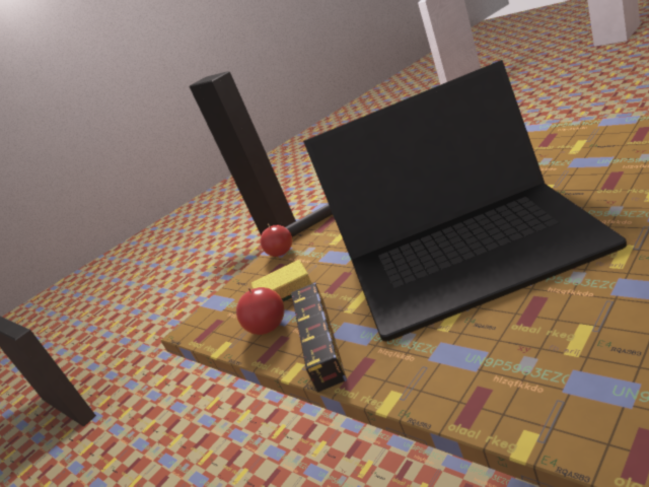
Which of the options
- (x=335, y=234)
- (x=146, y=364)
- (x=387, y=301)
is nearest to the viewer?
(x=387, y=301)

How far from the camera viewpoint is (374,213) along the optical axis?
0.960 m

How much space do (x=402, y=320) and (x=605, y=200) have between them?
37.9 cm

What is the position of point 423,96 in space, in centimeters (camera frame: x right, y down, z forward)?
(16.4, -24.2, 93.5)

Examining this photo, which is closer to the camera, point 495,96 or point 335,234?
point 495,96

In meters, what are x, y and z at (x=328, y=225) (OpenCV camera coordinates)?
(0.008, -0.036, 1.150)

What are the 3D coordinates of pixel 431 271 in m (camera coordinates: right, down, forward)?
(0.161, 0.042, 0.850)

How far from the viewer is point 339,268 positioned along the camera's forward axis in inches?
38.81

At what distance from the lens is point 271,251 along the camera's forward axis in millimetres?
1083

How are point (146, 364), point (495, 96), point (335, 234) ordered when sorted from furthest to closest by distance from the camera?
point (146, 364)
point (335, 234)
point (495, 96)

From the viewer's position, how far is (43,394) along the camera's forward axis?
2167 mm

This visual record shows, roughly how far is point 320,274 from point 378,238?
11.9 centimetres

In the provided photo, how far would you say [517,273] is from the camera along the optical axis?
0.771m

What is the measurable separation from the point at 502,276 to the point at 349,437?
0.901m

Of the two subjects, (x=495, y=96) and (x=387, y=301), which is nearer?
(x=387, y=301)

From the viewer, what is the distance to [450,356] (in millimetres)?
698

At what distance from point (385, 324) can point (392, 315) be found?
0.020 metres

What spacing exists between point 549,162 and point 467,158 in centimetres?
19.2

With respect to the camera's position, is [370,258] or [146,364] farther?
[146,364]

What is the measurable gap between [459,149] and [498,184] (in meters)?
0.089

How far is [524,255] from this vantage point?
0.801 metres

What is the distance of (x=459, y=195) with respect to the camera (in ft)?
3.140

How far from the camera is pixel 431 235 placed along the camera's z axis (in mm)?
941
